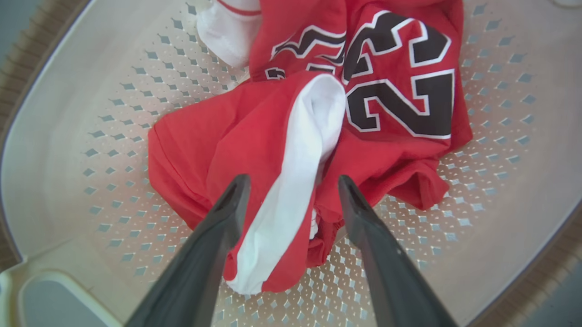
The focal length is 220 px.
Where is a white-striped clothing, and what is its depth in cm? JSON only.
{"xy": [255, 136], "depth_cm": 12.7}
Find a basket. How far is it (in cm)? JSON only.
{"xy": [68, 136], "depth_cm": 11.7}
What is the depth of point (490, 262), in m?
0.11
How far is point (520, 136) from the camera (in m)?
0.13
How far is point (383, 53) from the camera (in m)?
0.14
